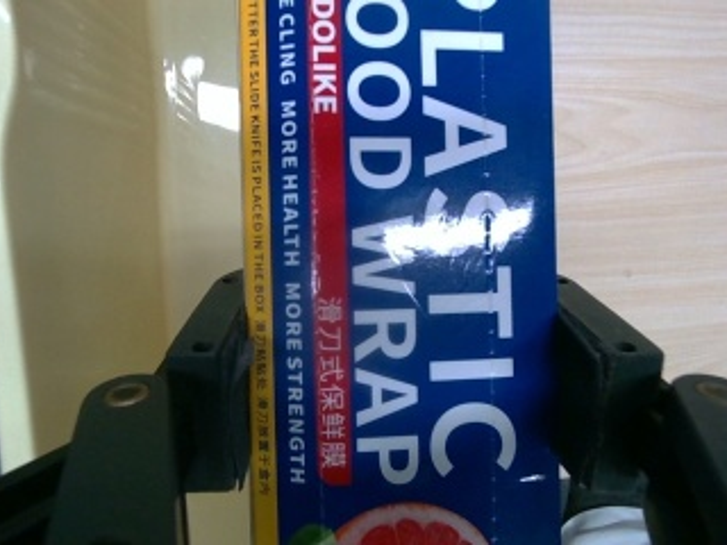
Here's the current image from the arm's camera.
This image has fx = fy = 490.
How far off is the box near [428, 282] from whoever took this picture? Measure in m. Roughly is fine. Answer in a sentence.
From the viewpoint of this photo, the box near [428, 282] is 0.08 m away.

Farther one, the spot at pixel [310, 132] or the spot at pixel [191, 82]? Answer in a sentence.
Of the two, the spot at pixel [310, 132] and the spot at pixel [191, 82], the farther is the spot at pixel [191, 82].

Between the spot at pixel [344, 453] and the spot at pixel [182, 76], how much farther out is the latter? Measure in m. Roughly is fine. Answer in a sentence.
The depth offset of the spot at pixel [182, 76] relative to the spot at pixel [344, 453] is 0.19 m.

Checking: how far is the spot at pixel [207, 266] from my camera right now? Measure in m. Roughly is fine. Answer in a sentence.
By my estimate, the spot at pixel [207, 266] is 0.29 m from the camera.

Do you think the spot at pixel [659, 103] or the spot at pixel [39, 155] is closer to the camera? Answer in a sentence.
In the comparison between the spot at pixel [659, 103] and the spot at pixel [39, 155], the closer to the camera is the spot at pixel [39, 155].

